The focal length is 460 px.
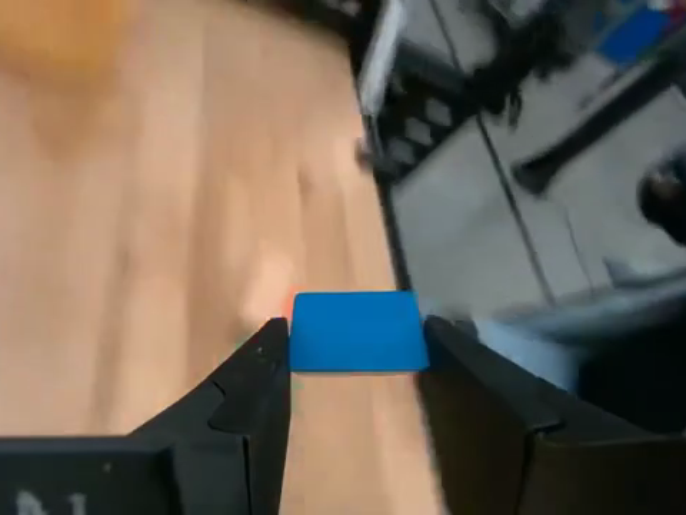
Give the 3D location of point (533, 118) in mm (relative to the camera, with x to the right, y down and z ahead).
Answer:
(1309, -961, 3296)

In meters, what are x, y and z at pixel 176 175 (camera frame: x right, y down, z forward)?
(-0.124, -0.061, 0.337)

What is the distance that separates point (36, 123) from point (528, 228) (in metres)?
2.43

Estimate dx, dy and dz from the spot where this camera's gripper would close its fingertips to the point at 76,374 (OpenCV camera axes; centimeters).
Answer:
(-14.3, 4.2, 12.4)

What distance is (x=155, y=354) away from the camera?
0.26m

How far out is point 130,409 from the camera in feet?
0.79

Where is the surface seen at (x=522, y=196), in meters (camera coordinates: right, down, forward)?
(0.966, -0.329, 2.587)

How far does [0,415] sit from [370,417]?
0.723 ft

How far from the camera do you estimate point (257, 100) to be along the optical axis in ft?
1.42

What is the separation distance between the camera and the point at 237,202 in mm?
357

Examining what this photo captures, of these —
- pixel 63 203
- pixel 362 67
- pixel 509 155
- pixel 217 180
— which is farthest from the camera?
pixel 509 155

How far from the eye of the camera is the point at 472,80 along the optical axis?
69.8cm

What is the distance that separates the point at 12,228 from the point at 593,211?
3292 millimetres

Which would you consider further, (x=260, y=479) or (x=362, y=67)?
(x=362, y=67)

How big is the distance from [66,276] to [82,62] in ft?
0.56

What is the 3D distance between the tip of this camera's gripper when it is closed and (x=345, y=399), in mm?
225

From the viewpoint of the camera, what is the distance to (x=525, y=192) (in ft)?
8.63

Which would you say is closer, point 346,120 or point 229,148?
point 229,148

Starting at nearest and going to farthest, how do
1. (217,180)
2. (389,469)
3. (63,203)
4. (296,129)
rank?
(63,203)
(389,469)
(217,180)
(296,129)

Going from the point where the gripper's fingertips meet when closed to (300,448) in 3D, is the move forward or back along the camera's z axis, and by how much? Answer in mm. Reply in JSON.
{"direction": "forward", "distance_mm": 175}

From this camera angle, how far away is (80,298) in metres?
0.25

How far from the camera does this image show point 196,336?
0.28 metres

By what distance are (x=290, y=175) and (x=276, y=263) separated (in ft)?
0.41

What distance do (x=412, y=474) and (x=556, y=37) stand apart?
0.58 metres

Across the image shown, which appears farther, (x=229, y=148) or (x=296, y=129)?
(x=296, y=129)

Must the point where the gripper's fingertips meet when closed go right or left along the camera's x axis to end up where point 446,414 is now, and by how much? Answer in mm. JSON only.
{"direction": "right", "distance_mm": 17}

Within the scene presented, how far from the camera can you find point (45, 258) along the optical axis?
254 millimetres
